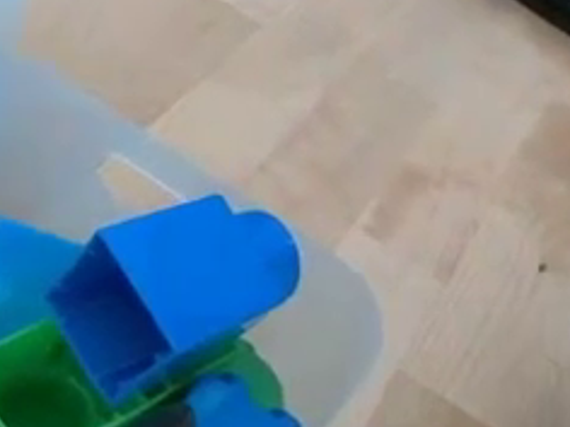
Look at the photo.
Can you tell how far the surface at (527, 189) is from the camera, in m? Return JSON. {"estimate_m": 0.379}
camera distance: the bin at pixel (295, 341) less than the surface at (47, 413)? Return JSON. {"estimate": false}
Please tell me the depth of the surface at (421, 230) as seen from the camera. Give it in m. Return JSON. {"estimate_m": 0.342}
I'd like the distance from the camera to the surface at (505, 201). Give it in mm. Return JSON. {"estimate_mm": 368}
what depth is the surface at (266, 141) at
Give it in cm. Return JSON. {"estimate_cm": 34.9}
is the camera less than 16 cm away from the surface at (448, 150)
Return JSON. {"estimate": false}
